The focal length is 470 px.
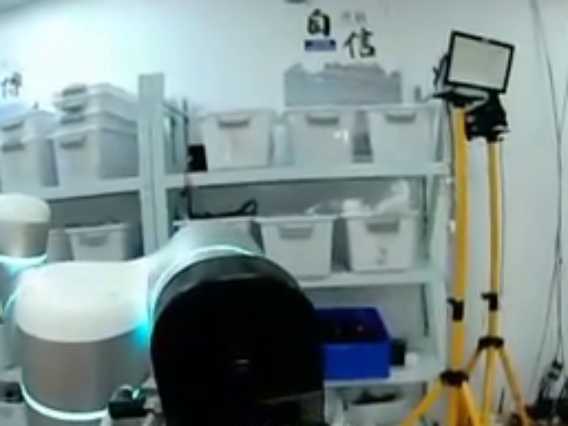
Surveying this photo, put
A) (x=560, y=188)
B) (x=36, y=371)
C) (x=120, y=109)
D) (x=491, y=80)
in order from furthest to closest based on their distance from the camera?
1. (x=560, y=188)
2. (x=120, y=109)
3. (x=491, y=80)
4. (x=36, y=371)

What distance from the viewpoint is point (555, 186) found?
225.3 centimetres

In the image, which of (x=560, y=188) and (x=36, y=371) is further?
(x=560, y=188)

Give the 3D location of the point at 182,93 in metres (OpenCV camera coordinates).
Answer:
(-0.523, -0.629, 2.340)

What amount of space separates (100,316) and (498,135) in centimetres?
189.2

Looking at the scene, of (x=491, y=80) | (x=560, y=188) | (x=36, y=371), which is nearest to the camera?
(x=36, y=371)

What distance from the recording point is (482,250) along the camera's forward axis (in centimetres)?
223.7

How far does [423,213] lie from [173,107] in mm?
1267

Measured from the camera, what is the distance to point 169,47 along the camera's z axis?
2345 mm

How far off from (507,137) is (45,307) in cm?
244.4

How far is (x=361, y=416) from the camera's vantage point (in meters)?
1.97

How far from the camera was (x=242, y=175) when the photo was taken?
70.02 inches

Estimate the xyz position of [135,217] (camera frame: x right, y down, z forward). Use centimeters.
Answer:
(-74.2, 1.0, 226.8)

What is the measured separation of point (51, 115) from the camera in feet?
6.31

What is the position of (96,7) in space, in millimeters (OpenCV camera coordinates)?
(-1069, -1218, 2365)

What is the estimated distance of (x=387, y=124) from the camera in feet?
5.85

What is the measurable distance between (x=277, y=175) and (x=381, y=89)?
2.904 ft

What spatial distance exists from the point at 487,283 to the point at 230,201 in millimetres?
1369

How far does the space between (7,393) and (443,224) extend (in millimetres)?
2473

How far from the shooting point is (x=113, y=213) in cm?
227.5

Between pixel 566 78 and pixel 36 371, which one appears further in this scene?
pixel 566 78

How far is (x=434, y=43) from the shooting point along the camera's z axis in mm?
2291

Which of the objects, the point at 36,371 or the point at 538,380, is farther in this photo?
the point at 538,380
